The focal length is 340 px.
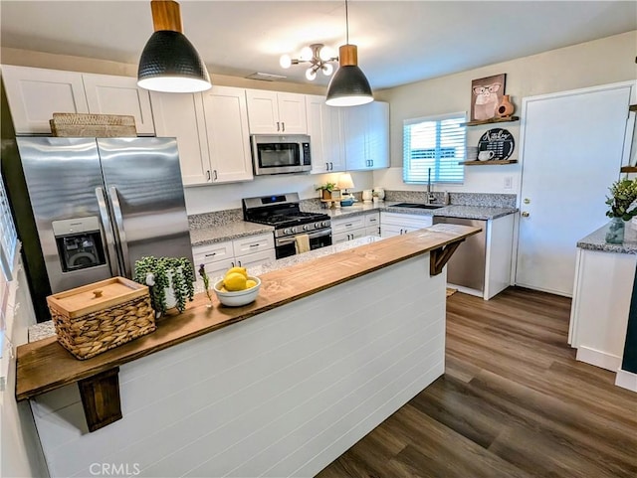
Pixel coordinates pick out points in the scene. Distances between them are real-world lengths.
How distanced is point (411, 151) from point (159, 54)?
12.9ft

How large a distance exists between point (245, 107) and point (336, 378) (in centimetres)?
279

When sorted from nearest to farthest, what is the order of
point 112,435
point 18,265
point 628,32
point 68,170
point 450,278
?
point 112,435
point 18,265
point 68,170
point 628,32
point 450,278

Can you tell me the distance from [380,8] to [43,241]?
266 cm

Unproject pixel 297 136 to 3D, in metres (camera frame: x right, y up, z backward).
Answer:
(-0.24, 1.16, -3.83)

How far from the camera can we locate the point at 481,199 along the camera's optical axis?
4129mm

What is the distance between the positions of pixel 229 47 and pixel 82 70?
126cm

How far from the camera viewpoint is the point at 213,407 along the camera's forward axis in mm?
1338

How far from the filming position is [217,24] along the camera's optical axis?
2309mm

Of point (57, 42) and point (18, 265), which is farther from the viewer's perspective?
point (57, 42)

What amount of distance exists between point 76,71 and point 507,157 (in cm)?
427

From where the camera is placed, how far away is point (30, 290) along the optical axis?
2213mm

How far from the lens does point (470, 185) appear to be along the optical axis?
420 cm

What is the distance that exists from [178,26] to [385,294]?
1.65 meters

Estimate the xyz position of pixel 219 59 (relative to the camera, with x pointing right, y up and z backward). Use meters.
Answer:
(-0.90, 1.63, -3.08)

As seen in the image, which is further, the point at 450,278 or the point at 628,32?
the point at 450,278

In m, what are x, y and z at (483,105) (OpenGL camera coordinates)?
(1.87, 1.52, -3.86)

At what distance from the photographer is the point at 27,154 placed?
211cm

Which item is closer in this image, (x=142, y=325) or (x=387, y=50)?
(x=142, y=325)

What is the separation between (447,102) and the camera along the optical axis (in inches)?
165

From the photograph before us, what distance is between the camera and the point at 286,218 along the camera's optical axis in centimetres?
388

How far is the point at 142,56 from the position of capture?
1354 mm

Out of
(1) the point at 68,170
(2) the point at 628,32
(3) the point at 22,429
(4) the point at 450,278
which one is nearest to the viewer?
(3) the point at 22,429
